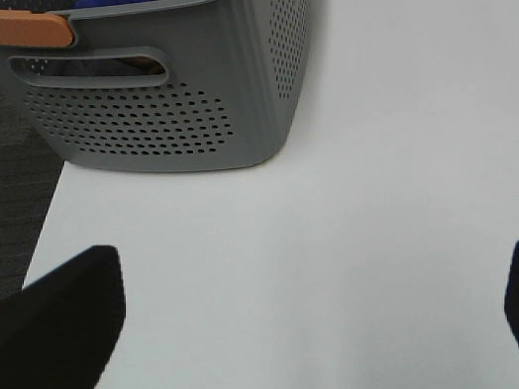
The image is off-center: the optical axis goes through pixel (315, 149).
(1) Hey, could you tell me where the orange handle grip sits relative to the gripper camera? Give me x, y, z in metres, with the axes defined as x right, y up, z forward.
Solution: (-0.183, 0.078, 0.322)
